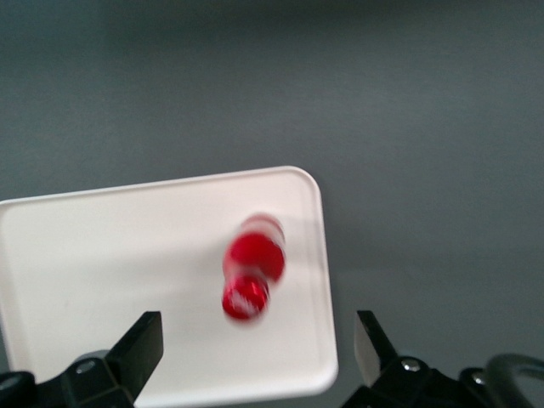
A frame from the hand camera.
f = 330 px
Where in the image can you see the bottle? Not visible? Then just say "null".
(252, 274)
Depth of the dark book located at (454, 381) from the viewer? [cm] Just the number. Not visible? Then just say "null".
null
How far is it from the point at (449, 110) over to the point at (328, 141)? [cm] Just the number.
13.8
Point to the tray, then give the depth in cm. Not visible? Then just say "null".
(102, 255), 37.2 cm
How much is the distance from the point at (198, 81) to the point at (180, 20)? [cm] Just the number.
6.6
